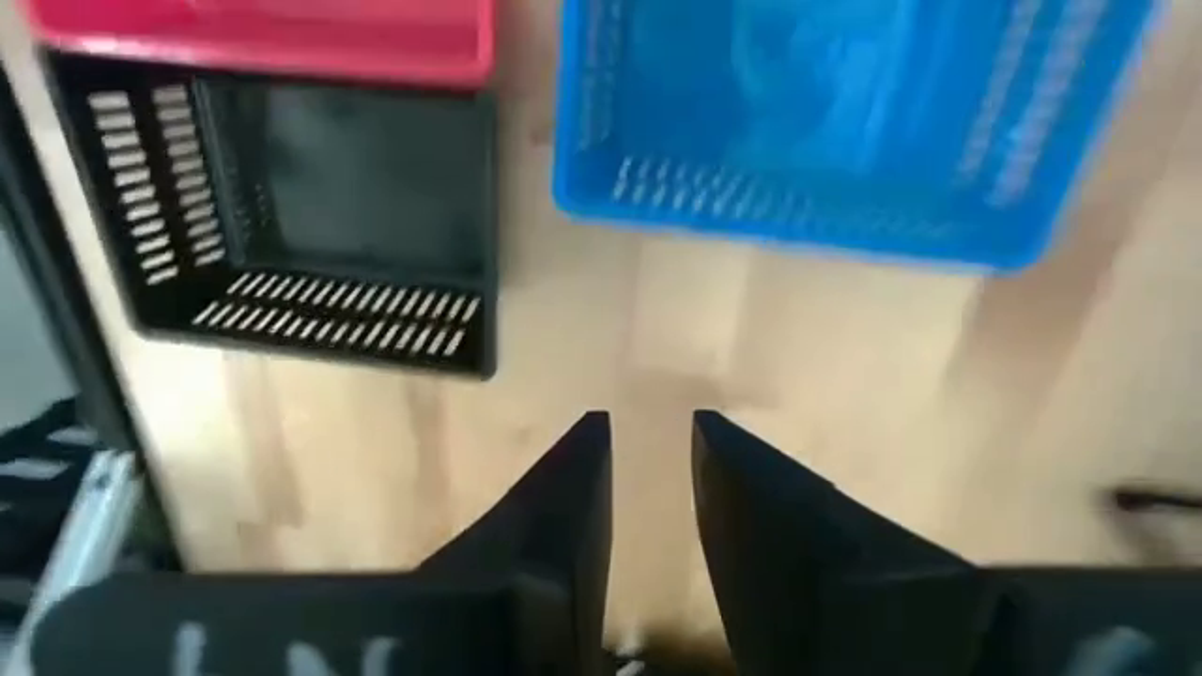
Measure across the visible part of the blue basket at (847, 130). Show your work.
Physical size ≈ 15.6 cm
Opposite edges: (556, 135), (1095, 135)
Size in pixels = 1095 - 556 = 539 px
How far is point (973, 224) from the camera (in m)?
0.200
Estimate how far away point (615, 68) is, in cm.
22.1
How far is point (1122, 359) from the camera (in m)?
0.251
